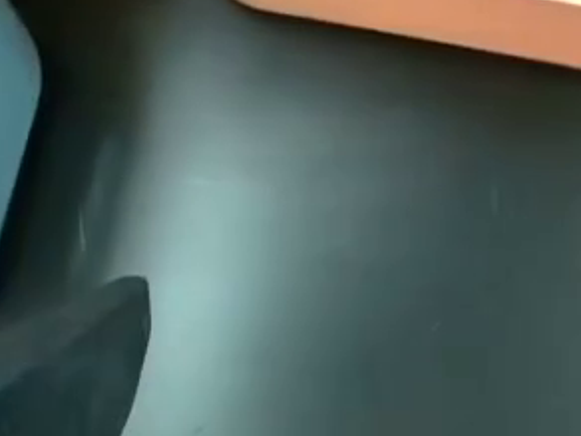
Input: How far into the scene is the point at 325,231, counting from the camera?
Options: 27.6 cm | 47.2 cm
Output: 27.6 cm
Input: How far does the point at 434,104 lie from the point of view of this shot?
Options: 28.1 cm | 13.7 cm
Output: 28.1 cm
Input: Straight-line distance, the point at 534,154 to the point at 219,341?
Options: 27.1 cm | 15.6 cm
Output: 15.6 cm
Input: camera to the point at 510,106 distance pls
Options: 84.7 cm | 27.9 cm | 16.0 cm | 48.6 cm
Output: 27.9 cm
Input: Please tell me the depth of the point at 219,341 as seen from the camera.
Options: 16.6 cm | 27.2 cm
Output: 27.2 cm
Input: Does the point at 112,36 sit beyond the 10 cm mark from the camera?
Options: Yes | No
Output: Yes
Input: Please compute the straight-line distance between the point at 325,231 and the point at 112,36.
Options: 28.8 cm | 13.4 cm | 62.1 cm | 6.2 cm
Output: 13.4 cm
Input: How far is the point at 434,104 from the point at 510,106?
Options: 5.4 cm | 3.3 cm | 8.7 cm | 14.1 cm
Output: 3.3 cm
